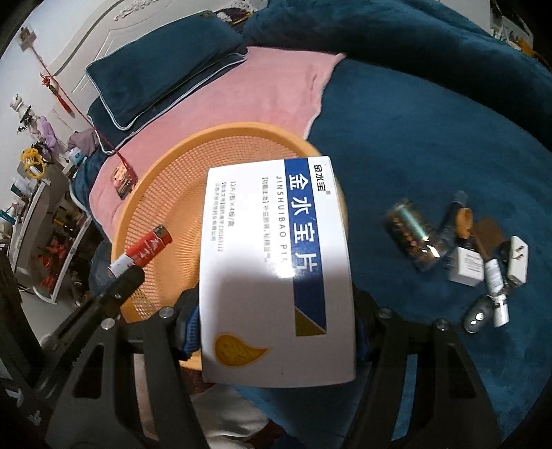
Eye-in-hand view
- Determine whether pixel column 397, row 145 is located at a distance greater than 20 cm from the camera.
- yes
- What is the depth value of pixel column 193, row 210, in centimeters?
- Maybe 28.0 cm.
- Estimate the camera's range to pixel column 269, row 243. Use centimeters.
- 8.0 cm from the camera.
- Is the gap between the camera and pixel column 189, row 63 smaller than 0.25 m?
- no
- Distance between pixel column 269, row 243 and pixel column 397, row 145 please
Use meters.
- I'd say 0.317 m.
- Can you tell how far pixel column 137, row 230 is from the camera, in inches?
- The depth is 8.7 in.
